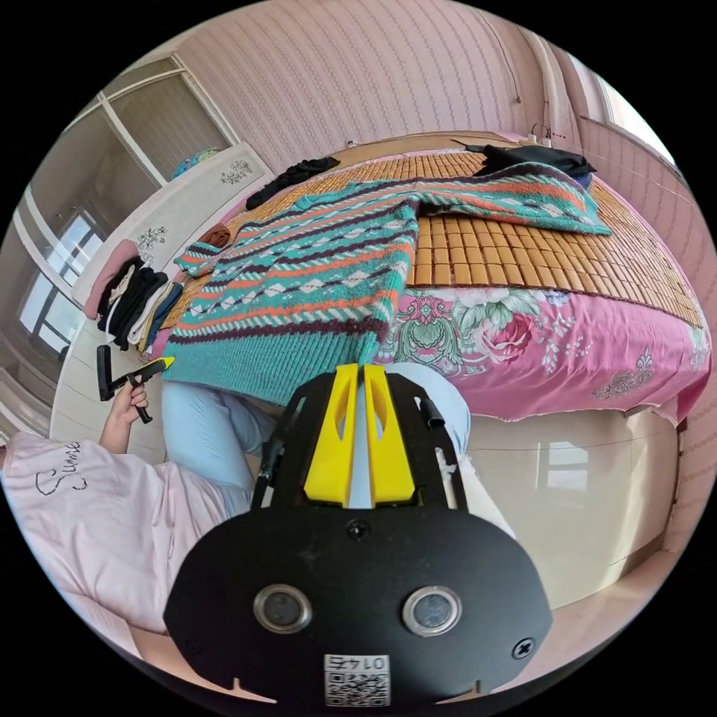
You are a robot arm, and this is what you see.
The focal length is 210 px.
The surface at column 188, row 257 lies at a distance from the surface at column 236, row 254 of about 401 millimetres.
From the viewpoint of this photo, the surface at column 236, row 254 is 555 millimetres away.
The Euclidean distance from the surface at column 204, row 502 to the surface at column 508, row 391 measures 546 millimetres.
